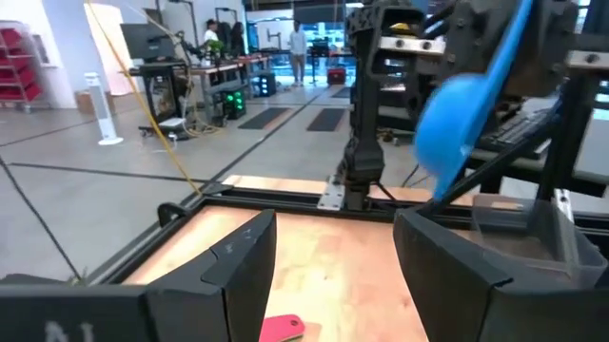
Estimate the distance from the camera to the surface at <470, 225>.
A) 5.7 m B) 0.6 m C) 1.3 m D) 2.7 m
B
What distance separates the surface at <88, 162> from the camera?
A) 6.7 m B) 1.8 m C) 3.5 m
C
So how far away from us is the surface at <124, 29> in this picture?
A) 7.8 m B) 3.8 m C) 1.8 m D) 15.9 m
B
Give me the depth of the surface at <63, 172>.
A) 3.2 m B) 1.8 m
A
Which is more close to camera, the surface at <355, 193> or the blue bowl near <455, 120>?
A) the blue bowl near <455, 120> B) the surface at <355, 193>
A
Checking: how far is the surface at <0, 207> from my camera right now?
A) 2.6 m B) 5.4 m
A
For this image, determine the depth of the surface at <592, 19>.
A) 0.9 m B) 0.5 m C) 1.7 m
B
